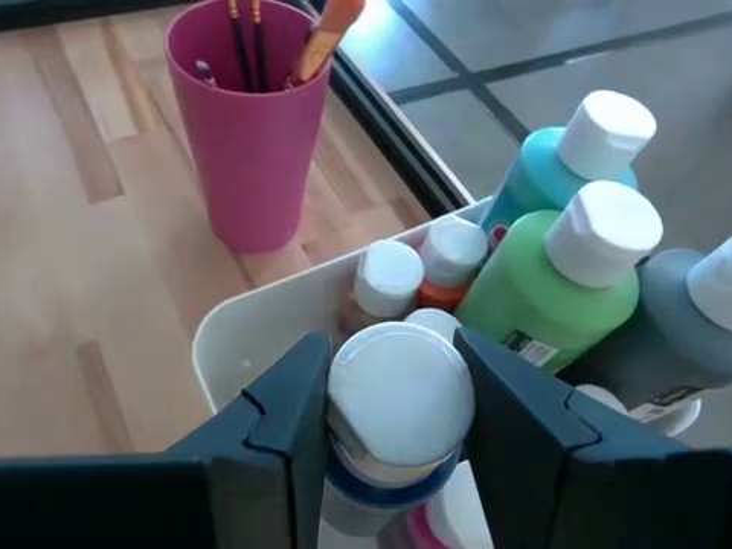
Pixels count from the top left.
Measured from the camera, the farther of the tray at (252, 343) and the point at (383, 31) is the point at (383, 31).
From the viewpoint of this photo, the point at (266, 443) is 6.1 centimeters away.
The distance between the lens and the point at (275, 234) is 30.9 centimeters.
